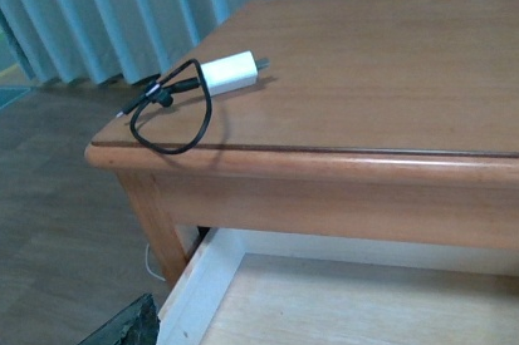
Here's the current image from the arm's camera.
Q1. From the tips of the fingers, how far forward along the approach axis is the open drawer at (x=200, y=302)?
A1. 28.9 cm

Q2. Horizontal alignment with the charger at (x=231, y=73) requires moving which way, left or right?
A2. Left

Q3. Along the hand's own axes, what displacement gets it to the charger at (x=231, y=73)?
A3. 7.9 cm left, 5.9 cm down, 35.9 cm forward

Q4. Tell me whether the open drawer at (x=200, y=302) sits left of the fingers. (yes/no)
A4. Yes

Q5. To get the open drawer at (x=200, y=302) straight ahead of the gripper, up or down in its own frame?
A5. Down

